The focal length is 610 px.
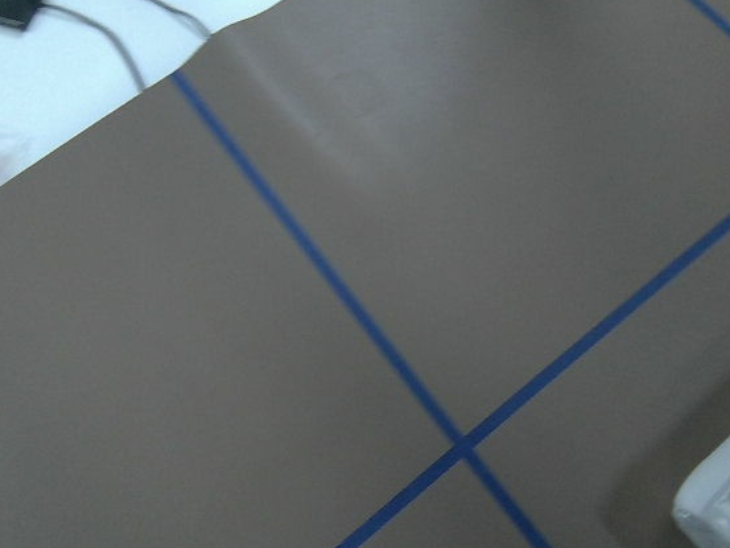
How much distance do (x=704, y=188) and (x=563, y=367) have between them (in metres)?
0.19

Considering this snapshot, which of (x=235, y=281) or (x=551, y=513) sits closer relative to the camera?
(x=551, y=513)

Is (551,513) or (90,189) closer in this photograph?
(551,513)

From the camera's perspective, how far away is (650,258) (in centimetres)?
48.1

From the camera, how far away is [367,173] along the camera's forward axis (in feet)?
1.66

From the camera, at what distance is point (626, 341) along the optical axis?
1.517 feet

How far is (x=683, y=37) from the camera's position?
1.764 feet

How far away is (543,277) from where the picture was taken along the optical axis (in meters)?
0.48

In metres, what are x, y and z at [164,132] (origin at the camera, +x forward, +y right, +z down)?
(0.516, -0.169, -0.119)

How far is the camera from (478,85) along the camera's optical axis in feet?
1.73

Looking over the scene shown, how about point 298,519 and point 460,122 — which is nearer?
point 298,519

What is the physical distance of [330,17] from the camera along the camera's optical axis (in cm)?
54.8

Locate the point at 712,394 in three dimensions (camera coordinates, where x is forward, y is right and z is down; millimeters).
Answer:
(451, 254, 88)

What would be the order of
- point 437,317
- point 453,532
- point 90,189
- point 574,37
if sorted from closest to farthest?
point 453,532 < point 437,317 < point 90,189 < point 574,37

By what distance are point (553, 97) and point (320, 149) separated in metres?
0.20

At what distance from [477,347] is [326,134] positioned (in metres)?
0.21

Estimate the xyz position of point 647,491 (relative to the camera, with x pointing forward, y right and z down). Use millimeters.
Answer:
(431, 199, 154)

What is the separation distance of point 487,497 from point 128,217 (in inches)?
13.82

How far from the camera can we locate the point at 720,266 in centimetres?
47.8

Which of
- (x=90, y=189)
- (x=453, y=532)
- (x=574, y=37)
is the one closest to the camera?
(x=453, y=532)

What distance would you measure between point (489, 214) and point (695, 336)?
179 millimetres

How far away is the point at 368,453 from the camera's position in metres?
0.44

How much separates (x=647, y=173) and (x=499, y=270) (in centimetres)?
14.8
